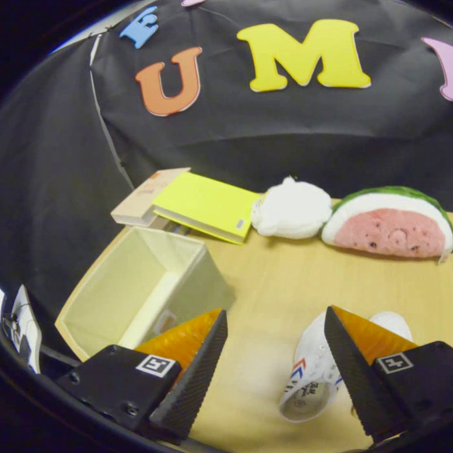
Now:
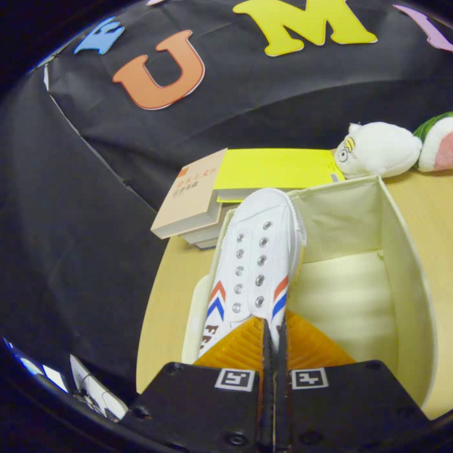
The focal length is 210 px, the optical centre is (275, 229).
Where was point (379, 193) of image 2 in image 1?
[201, 249]
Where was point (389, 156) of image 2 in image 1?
[285, 221]
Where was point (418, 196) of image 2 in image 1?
[302, 264]
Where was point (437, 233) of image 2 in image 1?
[287, 299]
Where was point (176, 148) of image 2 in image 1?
[163, 152]
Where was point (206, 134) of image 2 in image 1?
[186, 148]
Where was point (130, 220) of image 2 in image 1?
[114, 195]
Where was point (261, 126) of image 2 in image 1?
[228, 155]
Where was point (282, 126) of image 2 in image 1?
[244, 160]
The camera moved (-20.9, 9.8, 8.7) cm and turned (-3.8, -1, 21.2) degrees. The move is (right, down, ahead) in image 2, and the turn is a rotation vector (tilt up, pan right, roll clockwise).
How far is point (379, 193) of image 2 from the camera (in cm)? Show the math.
Same point in image 1: (201, 249)
Lens distortion: too large to triangulate
Estimated depth ≈ 21.5 cm
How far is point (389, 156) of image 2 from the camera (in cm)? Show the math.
Same point in image 1: (285, 221)
Lens distortion: too large to triangulate
Estimated depth ≈ 34.0 cm
